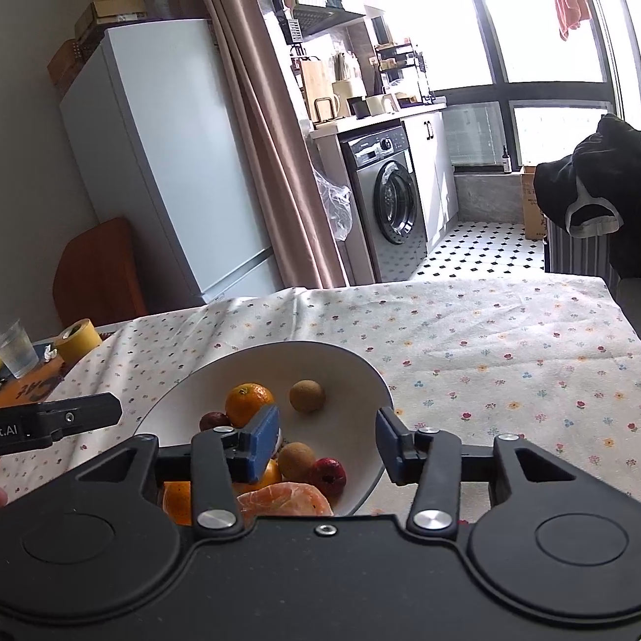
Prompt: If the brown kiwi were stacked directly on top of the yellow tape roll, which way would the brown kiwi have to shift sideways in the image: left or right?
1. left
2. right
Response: 1.

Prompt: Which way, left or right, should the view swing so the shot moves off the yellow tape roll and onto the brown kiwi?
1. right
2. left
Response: 1.

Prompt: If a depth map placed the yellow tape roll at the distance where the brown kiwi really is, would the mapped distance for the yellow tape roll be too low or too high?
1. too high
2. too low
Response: 2.

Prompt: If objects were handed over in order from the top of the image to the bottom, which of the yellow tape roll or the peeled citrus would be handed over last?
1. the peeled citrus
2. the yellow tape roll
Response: 1.

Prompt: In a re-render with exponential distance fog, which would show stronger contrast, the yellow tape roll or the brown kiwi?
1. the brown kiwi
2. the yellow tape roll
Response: 1.

